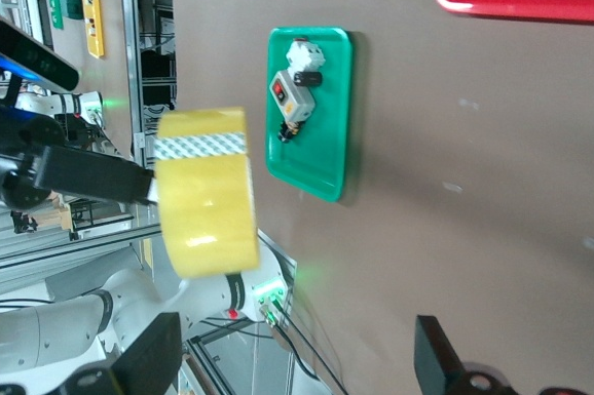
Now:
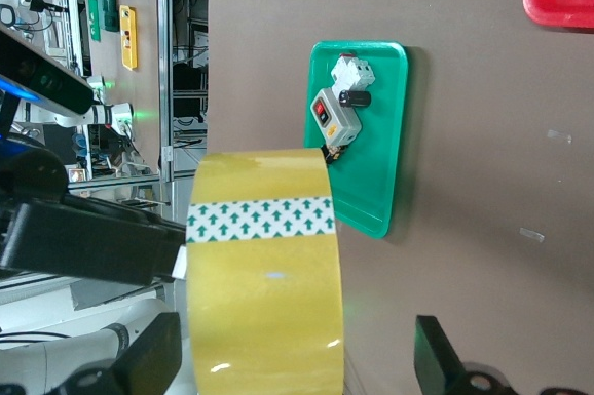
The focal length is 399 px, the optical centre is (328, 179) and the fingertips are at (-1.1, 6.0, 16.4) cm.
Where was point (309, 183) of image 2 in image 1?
[233, 123]
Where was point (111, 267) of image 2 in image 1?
[106, 189]
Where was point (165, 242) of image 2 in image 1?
[142, 176]
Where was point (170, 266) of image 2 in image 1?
[145, 191]
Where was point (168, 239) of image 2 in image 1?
[143, 174]
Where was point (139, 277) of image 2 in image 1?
[125, 196]
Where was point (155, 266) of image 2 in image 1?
[136, 190]
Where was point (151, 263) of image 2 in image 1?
[133, 188]
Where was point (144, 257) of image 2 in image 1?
[128, 183]
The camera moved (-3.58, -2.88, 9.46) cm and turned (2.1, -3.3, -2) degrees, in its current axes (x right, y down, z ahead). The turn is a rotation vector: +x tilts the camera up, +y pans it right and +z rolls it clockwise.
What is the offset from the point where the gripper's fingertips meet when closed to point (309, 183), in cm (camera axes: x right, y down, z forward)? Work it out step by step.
Match in image 1: (233, 123)
Lens distortion: small
With the camera's turn undone = (233, 123) rotated by (-2.1, 3.3, 2) degrees = (259, 136)
Shift in x = 259 - 309 = -50 px
Pixels from centre = 259 - 328 = -69 px
Depth = (focal length * move right - pixels from centre * move ahead) / shift = (399 * (-3.58) - (-69) * 9.46) / (-50) = (-1428.42 - (-652.74)) / (-50) = -775.68 / (-50) = 15.5 cm
Right of the camera = (x - centre x) * depth / focal length = (309 - 328) * 15.5 / 399 = -0.7 cm
Down from the camera = (y - centre y) * depth / focal length = (183 - 179) * 15.5 / 399 = 0.2 cm
Offset = (right, down, depth) - fingertips = (-0.7, 0.2, 15.5) - (-1.1, 6.0, 16.4) = (0.4, -5.8, -0.9) cm
If I closed now, would that point be between the fingertips? no
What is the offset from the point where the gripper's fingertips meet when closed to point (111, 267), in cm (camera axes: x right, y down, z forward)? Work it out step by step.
Match in image 1: (106, 189)
Lens distortion: small
With the camera's turn undone = (106, 189) rotated by (-2.1, 3.3, 2) degrees = (134, 196)
Shift in y = 196 - 267 = -71 px
Pixels from centre = 196 - 179 = 17 px
Depth = (focal length * move down - pixels from centre * move ahead) / shift = (399 * (-2.88) - 17 * 9.46) / (-71) = (-1149.12 - 160.82) / (-71) = -1309.94 / (-71) = 18.4 cm
Right of the camera = (x - centre x) * depth / focal length = (111 - 328) * 18.4 / 399 = -10.0 cm
Down from the camera = (y - centre y) * depth / focal length = (267 - 179) * 18.4 / 399 = 4.1 cm
Offset = (right, down, depth) - fingertips = (-10.0, 4.1, 18.4) - (-1.1, 6.0, 16.4) = (-8.9, -1.9, 2.0) cm
If I closed now, would that point be between the fingertips? no
